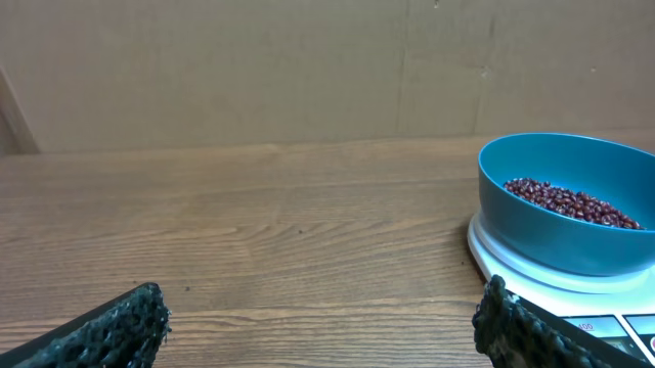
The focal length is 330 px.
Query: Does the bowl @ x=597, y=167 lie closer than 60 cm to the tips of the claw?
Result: yes
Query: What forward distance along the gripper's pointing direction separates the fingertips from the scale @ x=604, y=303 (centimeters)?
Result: 12.4
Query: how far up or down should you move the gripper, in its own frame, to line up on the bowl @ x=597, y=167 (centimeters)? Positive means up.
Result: -6.0
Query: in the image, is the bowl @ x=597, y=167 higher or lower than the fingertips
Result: higher
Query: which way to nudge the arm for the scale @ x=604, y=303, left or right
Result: right
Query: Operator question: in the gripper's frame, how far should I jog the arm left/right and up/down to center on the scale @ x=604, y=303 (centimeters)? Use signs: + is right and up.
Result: [22.1, -12.9]
